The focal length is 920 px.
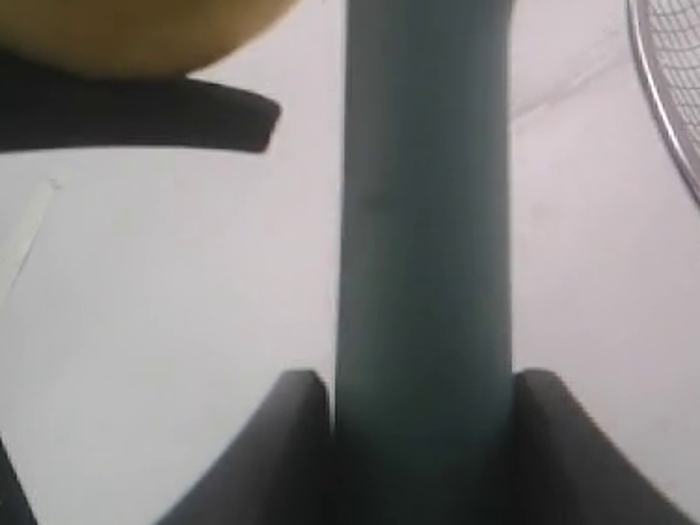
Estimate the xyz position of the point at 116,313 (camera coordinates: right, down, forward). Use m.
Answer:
(-0.098, 0.021, 0.398)

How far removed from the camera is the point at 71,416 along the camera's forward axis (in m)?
0.396

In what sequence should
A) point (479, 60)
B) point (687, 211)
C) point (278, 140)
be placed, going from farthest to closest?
point (278, 140), point (687, 211), point (479, 60)

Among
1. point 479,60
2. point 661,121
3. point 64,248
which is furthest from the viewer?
point 64,248

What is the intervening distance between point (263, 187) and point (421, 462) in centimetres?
28.3

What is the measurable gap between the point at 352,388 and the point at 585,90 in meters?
0.240

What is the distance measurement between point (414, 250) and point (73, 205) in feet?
1.145

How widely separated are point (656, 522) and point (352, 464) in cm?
3.7

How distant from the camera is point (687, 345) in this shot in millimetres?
286

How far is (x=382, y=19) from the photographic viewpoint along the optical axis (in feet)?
0.341

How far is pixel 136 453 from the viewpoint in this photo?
375 millimetres

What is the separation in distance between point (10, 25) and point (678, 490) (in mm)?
241

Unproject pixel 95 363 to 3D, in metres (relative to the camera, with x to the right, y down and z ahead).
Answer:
(-0.106, 0.042, 0.397)

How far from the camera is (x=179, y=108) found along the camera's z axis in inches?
4.89

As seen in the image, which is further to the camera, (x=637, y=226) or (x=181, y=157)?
(x=181, y=157)

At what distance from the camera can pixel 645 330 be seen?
29.3 centimetres

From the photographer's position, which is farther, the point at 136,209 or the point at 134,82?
the point at 136,209

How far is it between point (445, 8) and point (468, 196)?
0.022 metres

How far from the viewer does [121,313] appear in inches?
15.62

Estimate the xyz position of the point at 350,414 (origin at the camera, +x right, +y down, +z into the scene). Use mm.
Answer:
(0, 17, 107)

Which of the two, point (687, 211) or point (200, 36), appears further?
point (687, 211)

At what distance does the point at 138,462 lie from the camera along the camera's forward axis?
0.373 metres

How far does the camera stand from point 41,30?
4.17 inches
